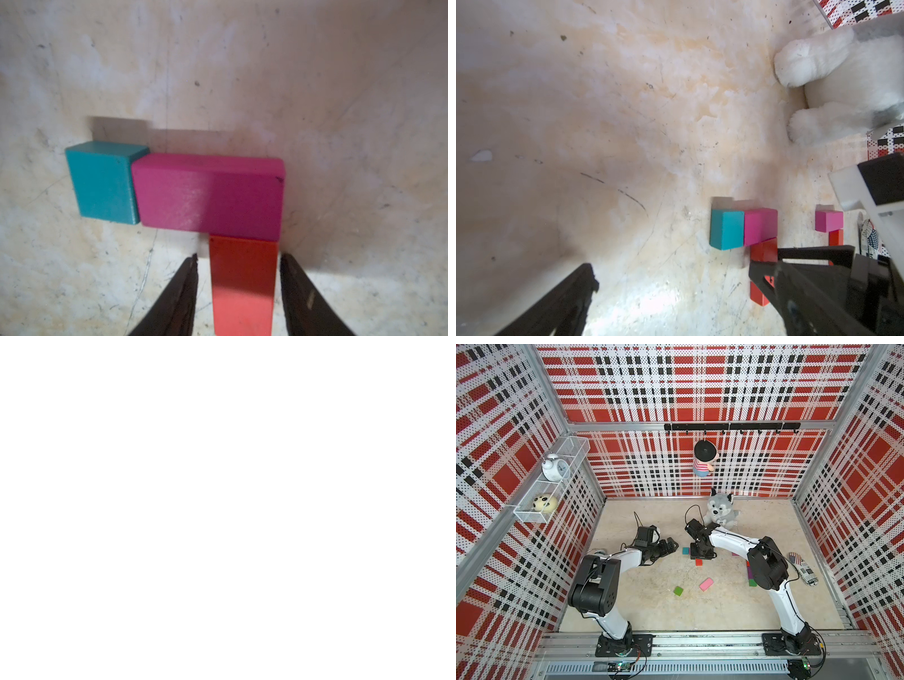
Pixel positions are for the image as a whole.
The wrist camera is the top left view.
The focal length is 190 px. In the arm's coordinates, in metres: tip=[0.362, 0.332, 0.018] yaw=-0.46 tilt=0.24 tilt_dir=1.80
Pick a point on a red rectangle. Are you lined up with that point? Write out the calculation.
Red rectangle: at (241, 285)
Spot straight below the gripper: (236, 273)
Offset right in the image ≈ 0.004 m
Offset up in the image ≈ 0.002 m
Image right, in the arm's axes = (cos(yaw), sin(yaw)) = (cos(-0.46), sin(-0.46)) = (0.896, -0.444)
Image up, in the arm's axes = (-sin(yaw), cos(yaw)) = (0.444, 0.896)
Move = offset right · image right + offset up · image up = 0.004 · (0.896, -0.444) + 0.002 · (0.444, 0.896) = (0.004, 0.000) m
Target = tip + move = (0.362, 0.332) + (0.004, 0.000) = (0.366, 0.332) m
Distance to move = √(0.004² + 0.000²) = 0.004 m
Lined up (within 0.02 m)? 0.004 < 0.02, so yes
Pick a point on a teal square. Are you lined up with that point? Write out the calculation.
Teal square: at (104, 183)
Spot straight below the gripper: (236, 273)
Offset right in the image ≈ -0.056 m
Offset up in the image ≈ 0.046 m
Image right, in the arm's axes = (cos(yaw), sin(yaw)) = (cos(-0.46), sin(-0.46)) = (0.896, -0.444)
Image up, in the arm's axes = (-sin(yaw), cos(yaw)) = (0.444, 0.896)
Move = offset right · image right + offset up · image up = -0.056 · (0.896, -0.444) + 0.046 · (0.444, 0.896) = (-0.030, 0.066) m
Target = tip + move = (0.362, 0.332) + (-0.030, 0.066) = (0.332, 0.398) m
Distance to move = √((-0.030)² + 0.066²) = 0.072 m
Lined up (within 0.02 m)? 0.072 ≥ 0.02, so no
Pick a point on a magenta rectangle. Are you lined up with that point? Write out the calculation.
Magenta rectangle: at (210, 196)
Spot straight below the gripper: (236, 273)
Offset right in the image ≈ -0.010 m
Offset up in the image ≈ 0.042 m
Image right, in the arm's axes = (cos(yaw), sin(yaw)) = (cos(-0.46), sin(-0.46)) = (0.896, -0.444)
Image up, in the arm's axes = (-sin(yaw), cos(yaw)) = (0.444, 0.896)
Move = offset right · image right + offset up · image up = -0.010 · (0.896, -0.444) + 0.042 · (0.444, 0.896) = (0.010, 0.042) m
Target = tip + move = (0.362, 0.332) + (0.010, 0.042) = (0.372, 0.374) m
Distance to move = √(0.010² + 0.042²) = 0.043 m
Lined up (within 0.02 m)? 0.043 ≥ 0.02, so no
